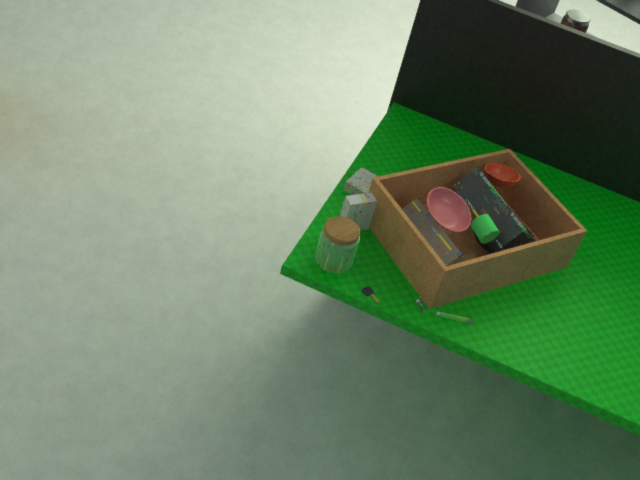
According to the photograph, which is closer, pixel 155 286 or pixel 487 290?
pixel 487 290

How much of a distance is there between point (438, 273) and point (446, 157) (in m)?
0.544

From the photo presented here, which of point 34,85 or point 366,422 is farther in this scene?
point 34,85

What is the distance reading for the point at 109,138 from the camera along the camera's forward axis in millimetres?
3274

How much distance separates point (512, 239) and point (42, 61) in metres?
2.280

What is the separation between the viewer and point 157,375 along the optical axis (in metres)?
2.571

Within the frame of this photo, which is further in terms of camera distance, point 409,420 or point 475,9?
point 409,420

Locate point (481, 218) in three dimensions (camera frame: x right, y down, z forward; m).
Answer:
(0.362, -0.048, 1.993)

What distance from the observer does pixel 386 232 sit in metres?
1.999

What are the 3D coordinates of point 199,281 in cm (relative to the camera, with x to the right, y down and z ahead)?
(-38.7, 13.3, 285.9)

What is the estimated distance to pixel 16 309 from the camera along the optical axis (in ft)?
8.672

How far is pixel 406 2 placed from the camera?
4.436 metres

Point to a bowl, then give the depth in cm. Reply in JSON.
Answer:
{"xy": [501, 175], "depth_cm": 215.1}

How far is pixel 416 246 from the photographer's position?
190.4 centimetres

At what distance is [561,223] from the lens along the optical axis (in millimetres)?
2063

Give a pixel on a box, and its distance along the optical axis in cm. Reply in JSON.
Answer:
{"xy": [494, 207], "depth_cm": 203.9}

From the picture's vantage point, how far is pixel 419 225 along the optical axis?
1986mm

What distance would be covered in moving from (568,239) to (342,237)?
1.722ft

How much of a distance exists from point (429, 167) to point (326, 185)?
1271 mm
